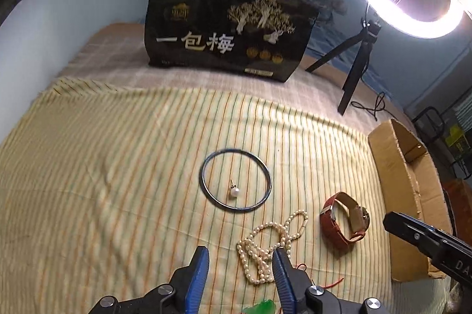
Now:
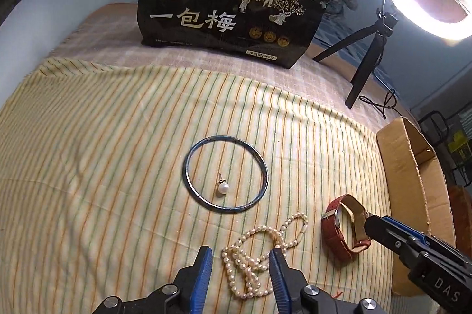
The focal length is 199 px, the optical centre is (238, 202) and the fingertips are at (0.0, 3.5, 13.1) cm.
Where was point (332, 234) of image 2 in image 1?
[329, 226]
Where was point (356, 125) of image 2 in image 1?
[348, 130]
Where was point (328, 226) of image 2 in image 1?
[325, 220]
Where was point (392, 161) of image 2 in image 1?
[382, 160]
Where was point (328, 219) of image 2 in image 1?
[325, 214]
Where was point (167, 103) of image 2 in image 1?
[180, 121]
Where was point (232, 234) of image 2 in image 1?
[244, 230]
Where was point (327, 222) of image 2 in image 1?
[325, 217]
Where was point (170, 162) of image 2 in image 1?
[188, 172]
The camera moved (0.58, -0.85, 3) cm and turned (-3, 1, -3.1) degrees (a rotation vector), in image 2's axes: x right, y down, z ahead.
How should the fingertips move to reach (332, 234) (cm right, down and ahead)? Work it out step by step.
Same point in image 1: (329, 226)
Lens distortion: small
Without the rotation = (329, 226) rotated by (3, -1, 3.1) degrees = (323, 220)
Shift in y = 220 − 234 = -14 px
Pixels from centre = 220 − 202 = 18 px
Depth = (focal length × move down − pixels from centre × move ahead) ÷ shift = (199 × (-0.85) − 18 × 3) ÷ (-14) = (-169.15 − 54) ÷ (-14) = -223.15 ÷ (-14) = 15.9 cm
Right of the camera ≈ 8.2 cm
Down from the camera ≈ 2.8 cm
Offset = (right, down, depth) − fingertips = (8.2, 2.8, 15.9) − (0.0, 3.5, 13.1) = (8.2, -0.7, 2.8) cm
Is that point where the fingertips would close? no
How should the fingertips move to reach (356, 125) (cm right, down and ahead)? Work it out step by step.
Same point in image 1: (348, 130)
Lens distortion: too large to triangulate
Estimated depth ≈ 23.9 cm
Right of the camera ≈ 17.5 cm
Down from the camera ≈ -11.3 cm
Offset = (right, down, depth) − fingertips = (17.5, -11.3, 23.9) − (0.0, 3.5, 13.1) = (17.5, -14.8, 10.8) cm
Is that point where the fingertips would close? no
